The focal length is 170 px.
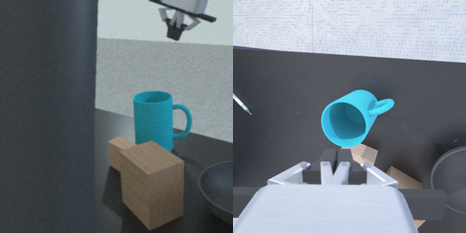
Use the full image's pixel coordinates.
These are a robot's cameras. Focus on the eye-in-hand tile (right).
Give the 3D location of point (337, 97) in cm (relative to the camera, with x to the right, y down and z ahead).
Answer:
(-2.7, -4.1, 36.1)

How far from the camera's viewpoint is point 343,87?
0.349 metres

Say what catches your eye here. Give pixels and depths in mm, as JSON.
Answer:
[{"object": "pen", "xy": [236, 99], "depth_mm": 445}, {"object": "box", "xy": [363, 153], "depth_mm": 338}, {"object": "mug", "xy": [350, 119], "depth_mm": 359}]

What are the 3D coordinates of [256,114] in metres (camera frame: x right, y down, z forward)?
(-0.251, -0.005, 0.448)

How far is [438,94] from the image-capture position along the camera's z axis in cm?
29.8

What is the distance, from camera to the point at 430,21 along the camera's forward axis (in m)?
0.806

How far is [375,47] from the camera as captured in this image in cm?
91.7

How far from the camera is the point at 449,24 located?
2.581 ft

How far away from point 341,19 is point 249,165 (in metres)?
0.851

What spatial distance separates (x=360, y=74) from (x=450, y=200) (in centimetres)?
29.9

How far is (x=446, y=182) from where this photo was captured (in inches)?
12.97

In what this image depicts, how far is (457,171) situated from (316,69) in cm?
34.8

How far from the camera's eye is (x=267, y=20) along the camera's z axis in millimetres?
1069

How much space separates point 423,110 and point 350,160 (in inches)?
9.45

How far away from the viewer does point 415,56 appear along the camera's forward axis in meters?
0.869
